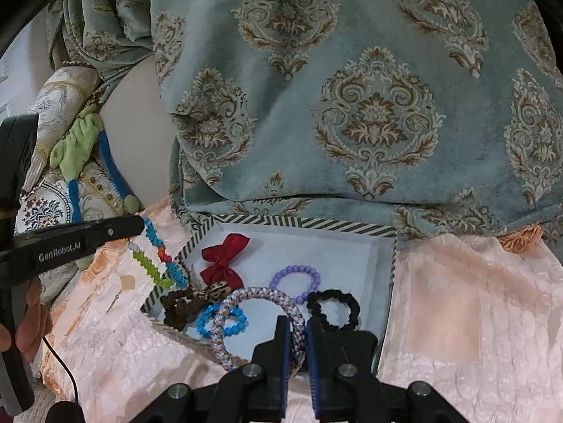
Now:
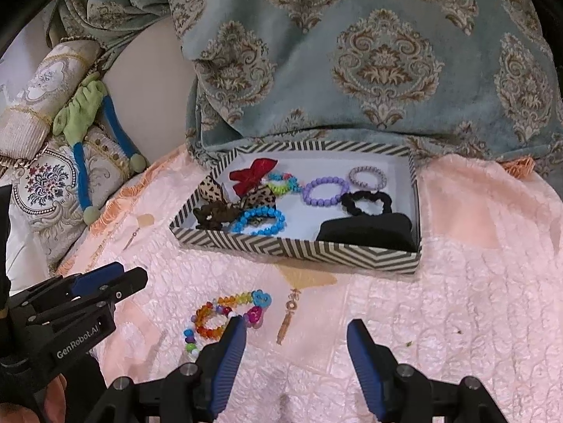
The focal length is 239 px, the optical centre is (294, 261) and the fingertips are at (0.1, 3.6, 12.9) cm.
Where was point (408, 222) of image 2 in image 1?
[372, 339]
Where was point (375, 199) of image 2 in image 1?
[344, 301]
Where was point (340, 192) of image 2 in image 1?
[309, 287]
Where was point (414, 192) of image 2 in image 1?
[388, 298]
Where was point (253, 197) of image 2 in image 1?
[215, 294]
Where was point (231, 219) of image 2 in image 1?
[196, 310]
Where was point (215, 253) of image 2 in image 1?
[180, 345]
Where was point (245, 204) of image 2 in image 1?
[208, 297]
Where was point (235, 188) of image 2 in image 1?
[202, 274]
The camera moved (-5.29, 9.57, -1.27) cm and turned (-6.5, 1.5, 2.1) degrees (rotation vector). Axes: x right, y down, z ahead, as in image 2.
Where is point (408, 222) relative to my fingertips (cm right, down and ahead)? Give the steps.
Same point in image 1: (372, 339)
Lens distortion: too large to triangulate
Depth by eye: about 23.3 cm
Right of the camera: about 12.2 cm
Down from the camera: about -4.2 cm
From the fingertips = (right, down, depth) - fingertips = (12.2, -4.2, 23.3) - (0.1, 3.6, 12.9) = (12.1, -7.8, 10.4) cm
Between the fingers? no
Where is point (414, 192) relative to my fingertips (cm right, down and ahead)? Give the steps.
Same point in image 1: (388, 298)
Lens distortion: too large to triangulate
Depth by eye: about 26.7 cm
Right of the camera: about 15.3 cm
Down from the camera: about -8.8 cm
From the fingertips = (right, down, depth) - fingertips = (15.3, -8.8, 26.7) - (0.1, 3.6, 12.9) = (15.2, -12.4, 13.8) cm
Between the fingers? no
